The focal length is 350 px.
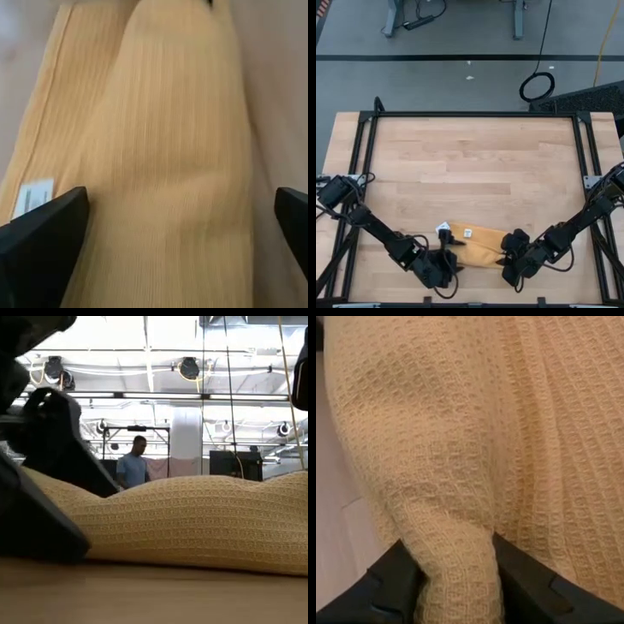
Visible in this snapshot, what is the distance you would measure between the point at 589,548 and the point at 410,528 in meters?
0.052

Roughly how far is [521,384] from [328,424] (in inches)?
3.56

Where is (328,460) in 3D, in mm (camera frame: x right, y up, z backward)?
(-64, 4, -150)

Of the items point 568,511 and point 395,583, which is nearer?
point 395,583

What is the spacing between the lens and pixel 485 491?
96mm

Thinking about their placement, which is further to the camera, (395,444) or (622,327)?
(622,327)

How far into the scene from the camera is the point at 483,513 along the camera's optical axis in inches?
3.69

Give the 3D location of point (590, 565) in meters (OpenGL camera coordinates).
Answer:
(0.033, -0.027, -0.102)

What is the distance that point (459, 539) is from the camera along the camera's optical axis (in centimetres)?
8.4

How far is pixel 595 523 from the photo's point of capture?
105 millimetres

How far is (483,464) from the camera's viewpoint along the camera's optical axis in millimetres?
97

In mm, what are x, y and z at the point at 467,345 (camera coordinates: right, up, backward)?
(-1, 36, -104)

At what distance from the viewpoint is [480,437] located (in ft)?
0.319

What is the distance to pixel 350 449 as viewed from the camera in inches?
3.97

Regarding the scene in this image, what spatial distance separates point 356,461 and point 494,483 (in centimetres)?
4.1

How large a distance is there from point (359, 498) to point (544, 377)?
0.083m

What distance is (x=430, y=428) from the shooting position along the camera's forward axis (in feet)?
0.308

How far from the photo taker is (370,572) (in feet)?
0.231

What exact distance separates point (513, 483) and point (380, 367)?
53 millimetres

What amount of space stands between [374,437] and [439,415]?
0.020m

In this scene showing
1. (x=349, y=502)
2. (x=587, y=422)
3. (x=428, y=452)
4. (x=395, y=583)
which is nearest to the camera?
(x=395, y=583)

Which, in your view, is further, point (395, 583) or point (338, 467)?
point (338, 467)

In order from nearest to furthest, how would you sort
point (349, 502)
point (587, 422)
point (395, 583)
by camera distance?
point (395, 583)
point (587, 422)
point (349, 502)
